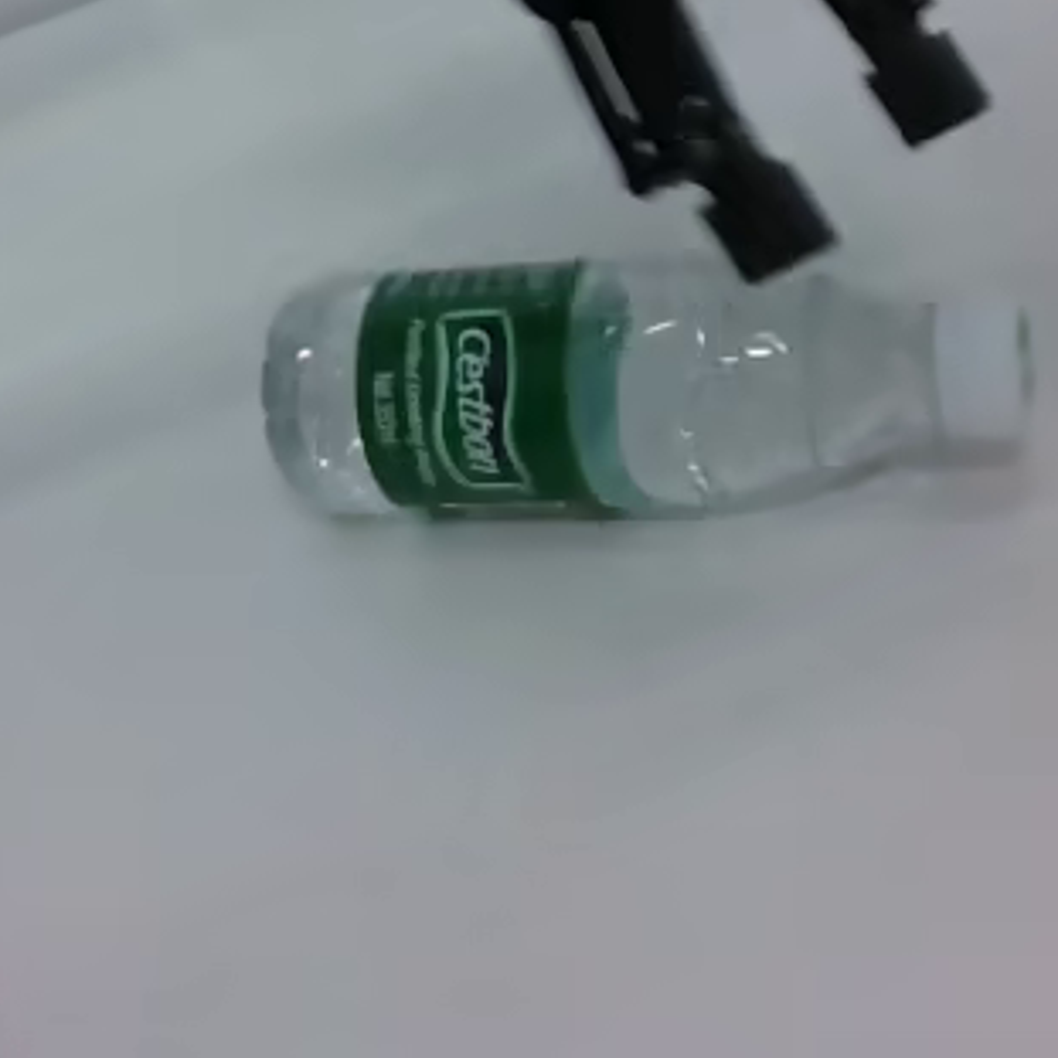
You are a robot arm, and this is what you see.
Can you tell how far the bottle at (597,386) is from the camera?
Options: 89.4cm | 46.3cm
46.3cm
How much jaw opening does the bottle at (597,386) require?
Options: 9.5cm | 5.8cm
5.8cm
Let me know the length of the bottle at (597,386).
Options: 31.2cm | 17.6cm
17.6cm
